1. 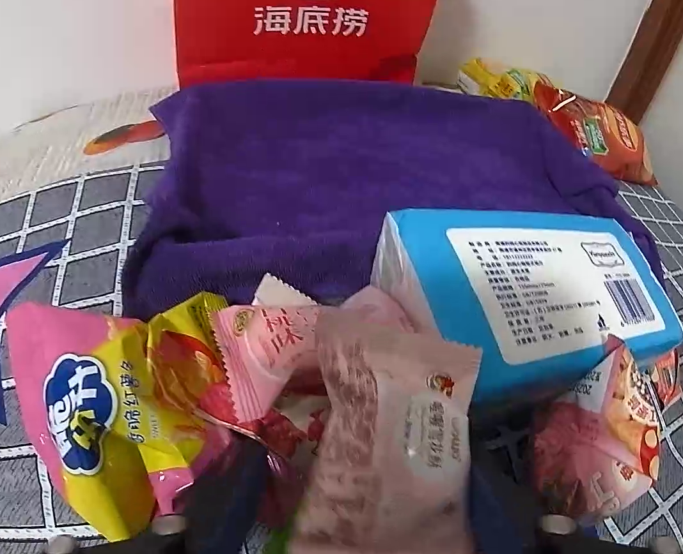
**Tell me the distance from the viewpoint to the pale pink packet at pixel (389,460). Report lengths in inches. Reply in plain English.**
It's 3.5in away.

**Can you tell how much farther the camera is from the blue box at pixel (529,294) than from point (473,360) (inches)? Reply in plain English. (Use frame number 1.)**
The blue box at pixel (529,294) is 1.0in farther back.

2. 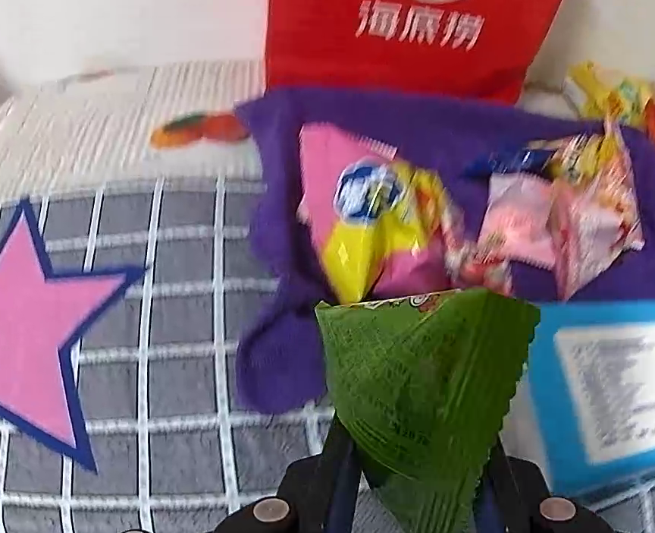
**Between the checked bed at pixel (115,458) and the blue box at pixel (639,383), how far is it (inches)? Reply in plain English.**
Best guess: 9.9in.

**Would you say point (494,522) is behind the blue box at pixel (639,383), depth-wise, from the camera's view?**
no

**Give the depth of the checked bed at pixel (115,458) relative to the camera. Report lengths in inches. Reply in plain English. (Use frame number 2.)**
The depth is 7.6in.

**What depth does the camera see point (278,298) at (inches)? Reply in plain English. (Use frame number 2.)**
8.0in, roughly.

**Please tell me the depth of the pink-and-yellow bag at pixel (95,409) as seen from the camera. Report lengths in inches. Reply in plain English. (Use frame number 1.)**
3.6in from the camera.

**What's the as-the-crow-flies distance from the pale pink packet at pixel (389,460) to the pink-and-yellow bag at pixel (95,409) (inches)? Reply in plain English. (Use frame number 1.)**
Close to 3.3in.

